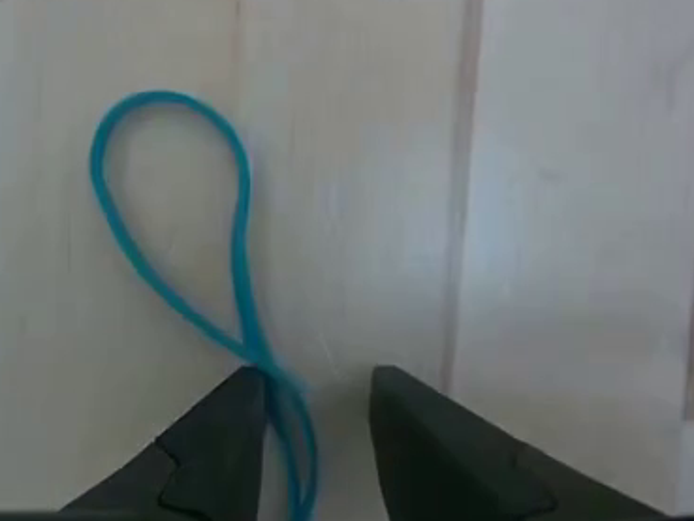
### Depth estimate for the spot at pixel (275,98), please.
10.6 centimeters.

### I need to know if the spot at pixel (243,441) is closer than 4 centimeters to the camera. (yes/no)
No.

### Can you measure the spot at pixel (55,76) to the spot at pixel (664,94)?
10.7 centimeters.

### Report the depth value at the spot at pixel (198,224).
10.3 centimeters.

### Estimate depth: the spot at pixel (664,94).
11.7 centimeters.

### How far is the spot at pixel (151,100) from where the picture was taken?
10.2 centimeters.

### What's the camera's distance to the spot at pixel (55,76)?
10.0 centimeters.

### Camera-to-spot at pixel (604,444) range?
11.3 centimeters.

